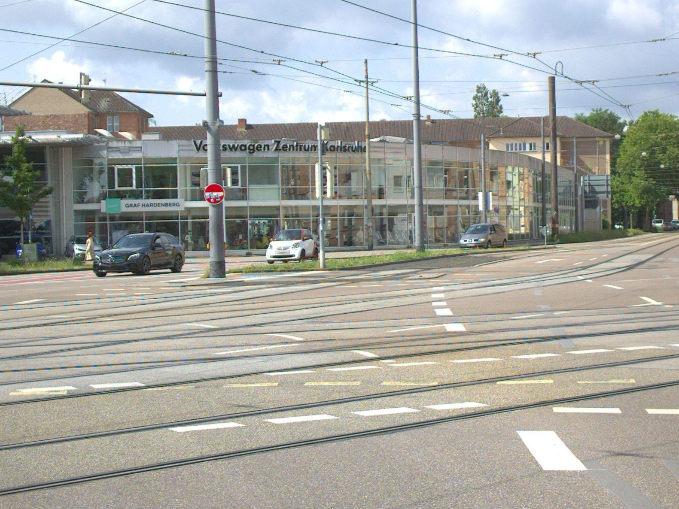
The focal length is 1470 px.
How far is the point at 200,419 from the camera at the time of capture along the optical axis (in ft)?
36.2

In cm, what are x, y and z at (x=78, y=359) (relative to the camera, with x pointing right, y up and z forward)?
(-291, -116, 1643)

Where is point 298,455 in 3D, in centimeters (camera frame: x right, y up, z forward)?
(-26, -126, 923)

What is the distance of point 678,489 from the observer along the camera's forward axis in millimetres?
8065

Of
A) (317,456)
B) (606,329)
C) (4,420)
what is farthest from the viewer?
(606,329)

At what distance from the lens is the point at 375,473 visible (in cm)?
853

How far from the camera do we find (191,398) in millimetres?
12284

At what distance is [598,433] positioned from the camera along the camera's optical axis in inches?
395

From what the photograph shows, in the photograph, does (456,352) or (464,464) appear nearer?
(464,464)

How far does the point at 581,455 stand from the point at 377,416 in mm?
2196

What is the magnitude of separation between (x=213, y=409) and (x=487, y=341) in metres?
6.68

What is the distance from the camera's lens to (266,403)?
12.0 metres

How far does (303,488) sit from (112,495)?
104cm

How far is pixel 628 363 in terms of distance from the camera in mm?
14722

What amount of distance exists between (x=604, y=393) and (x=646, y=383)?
0.79 metres

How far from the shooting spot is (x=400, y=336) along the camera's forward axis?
18.9 metres

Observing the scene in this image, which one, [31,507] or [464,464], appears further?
[464,464]

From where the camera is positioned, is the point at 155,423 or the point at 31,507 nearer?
the point at 31,507

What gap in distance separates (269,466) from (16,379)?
602cm

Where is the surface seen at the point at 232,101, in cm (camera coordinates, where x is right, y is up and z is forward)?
(-311, 439, 4264)

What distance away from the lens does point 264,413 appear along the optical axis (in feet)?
37.1

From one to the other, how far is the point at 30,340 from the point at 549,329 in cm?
693

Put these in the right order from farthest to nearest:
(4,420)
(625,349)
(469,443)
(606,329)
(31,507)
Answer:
(606,329) → (625,349) → (4,420) → (469,443) → (31,507)
